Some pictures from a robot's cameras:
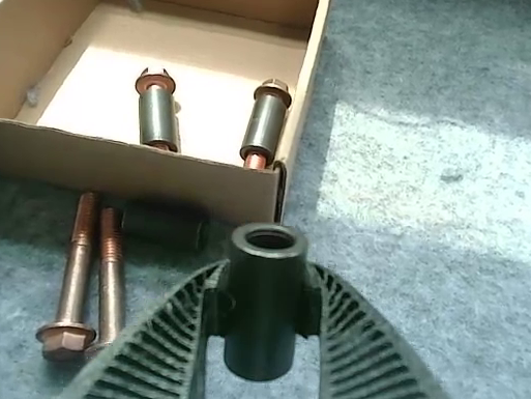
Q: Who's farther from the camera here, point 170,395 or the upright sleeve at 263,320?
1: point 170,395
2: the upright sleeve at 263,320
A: 2
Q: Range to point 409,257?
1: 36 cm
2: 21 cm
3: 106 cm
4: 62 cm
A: 2
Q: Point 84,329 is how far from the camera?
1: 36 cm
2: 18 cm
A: 2
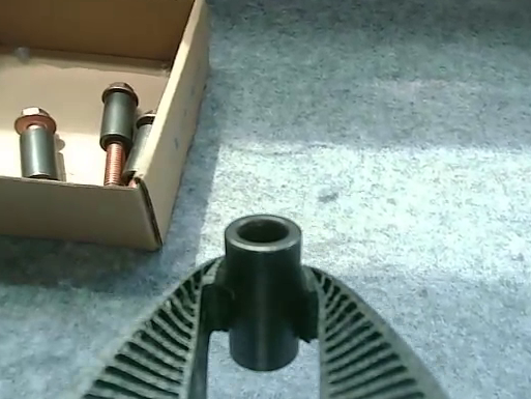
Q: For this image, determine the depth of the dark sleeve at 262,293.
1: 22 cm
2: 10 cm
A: 2
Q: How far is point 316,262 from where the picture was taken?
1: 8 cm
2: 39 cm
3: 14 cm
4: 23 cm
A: 4
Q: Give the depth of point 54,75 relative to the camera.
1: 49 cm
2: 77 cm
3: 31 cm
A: 3
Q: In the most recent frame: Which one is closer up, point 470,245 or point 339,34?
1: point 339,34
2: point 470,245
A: 2
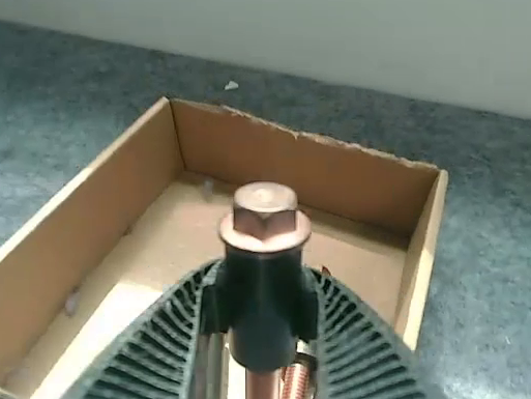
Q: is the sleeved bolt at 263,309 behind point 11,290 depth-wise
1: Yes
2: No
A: 2
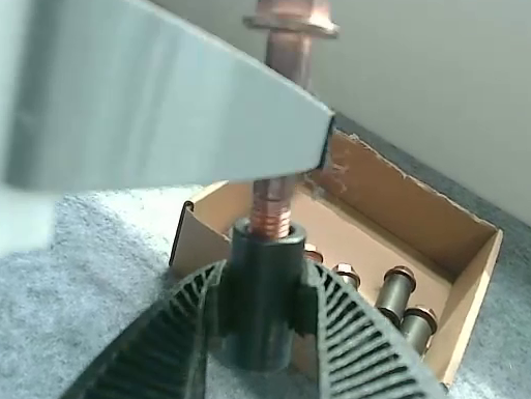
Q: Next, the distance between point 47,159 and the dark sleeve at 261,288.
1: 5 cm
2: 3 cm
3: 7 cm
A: 3
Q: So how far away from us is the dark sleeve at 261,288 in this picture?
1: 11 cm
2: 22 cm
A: 1
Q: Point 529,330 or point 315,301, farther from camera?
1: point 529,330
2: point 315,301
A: 1
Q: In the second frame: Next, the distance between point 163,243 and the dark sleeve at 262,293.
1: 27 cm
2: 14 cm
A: 2
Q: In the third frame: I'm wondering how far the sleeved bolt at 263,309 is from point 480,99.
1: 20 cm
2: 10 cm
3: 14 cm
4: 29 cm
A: 4
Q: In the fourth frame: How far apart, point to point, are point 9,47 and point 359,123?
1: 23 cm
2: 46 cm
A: 2
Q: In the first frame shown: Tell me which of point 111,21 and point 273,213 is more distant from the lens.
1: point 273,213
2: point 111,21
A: 2
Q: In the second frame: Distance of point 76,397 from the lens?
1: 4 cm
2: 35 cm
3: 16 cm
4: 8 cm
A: 4
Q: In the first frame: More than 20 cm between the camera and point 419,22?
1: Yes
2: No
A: 1
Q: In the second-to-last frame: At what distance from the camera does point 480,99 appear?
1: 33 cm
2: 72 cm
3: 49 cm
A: 1
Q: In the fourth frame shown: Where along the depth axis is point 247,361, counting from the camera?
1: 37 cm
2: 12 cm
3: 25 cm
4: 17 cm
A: 2
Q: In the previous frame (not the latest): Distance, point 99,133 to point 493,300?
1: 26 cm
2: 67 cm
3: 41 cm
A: 1
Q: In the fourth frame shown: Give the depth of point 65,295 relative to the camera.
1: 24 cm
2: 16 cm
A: 1
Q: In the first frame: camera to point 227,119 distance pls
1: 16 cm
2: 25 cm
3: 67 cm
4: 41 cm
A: 2
